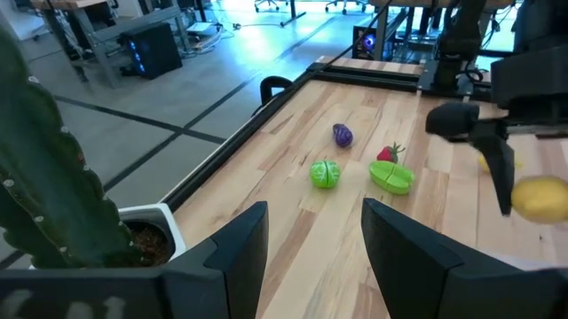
[request] How much left-right adjustment before the fingers are lined up with the yellow toy lemon @ <539, 195>?
a. right 205 mm
b. left 205 mm
[reply] a
[request] Along the approach axis only, how far from the fingertips to the yellow toy lemon @ <539, 195>?
a. 123 mm
b. 257 mm
c. 59 mm
d. 536 mm
[reply] a
